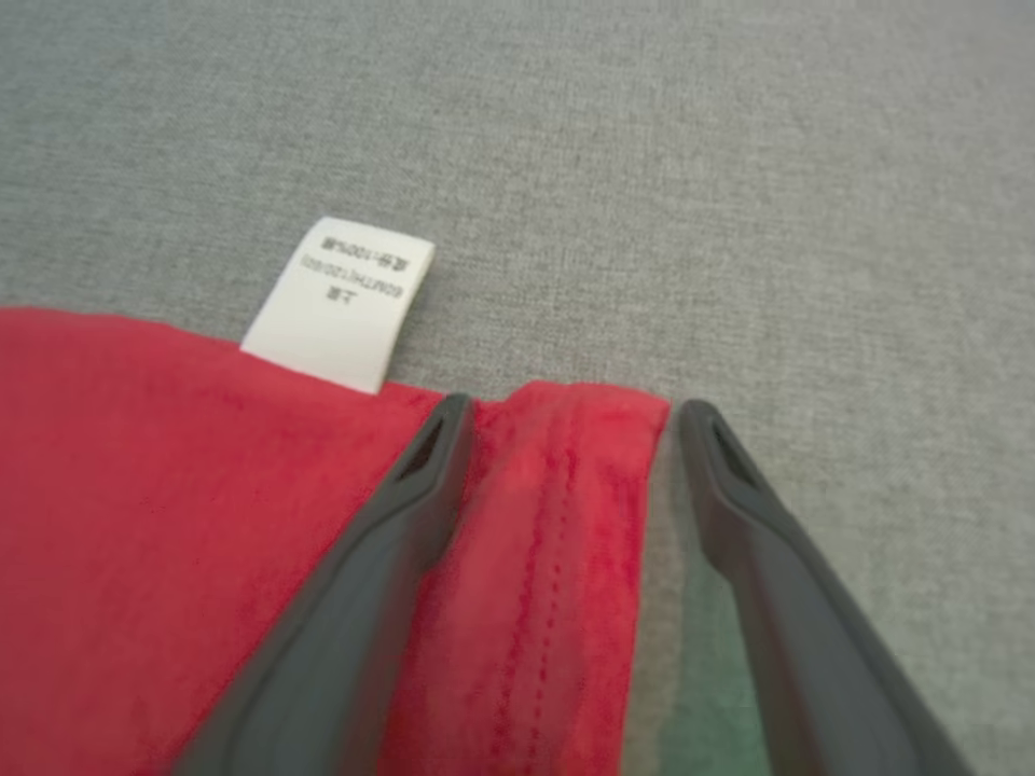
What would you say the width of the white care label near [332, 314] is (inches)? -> 1.0 inches.
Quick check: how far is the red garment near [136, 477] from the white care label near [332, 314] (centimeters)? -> 4.3 centimeters.
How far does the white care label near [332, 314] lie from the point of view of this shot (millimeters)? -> 95 millimeters.
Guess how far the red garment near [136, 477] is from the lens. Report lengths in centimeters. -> 8.7 centimeters.
